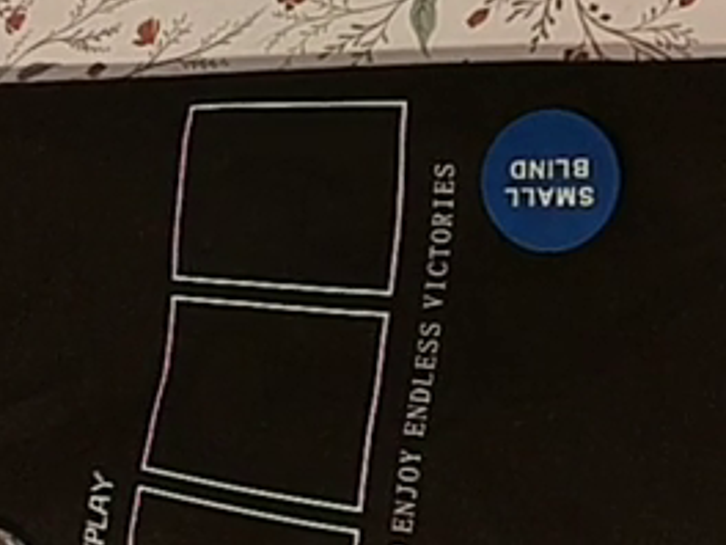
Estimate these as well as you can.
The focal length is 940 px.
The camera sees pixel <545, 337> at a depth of 12.1in.
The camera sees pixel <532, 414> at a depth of 11.9in.
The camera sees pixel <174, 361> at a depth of 14.4in.
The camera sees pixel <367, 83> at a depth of 13.9in.
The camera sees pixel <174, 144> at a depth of 15.0in.
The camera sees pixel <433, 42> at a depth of 14.4in.
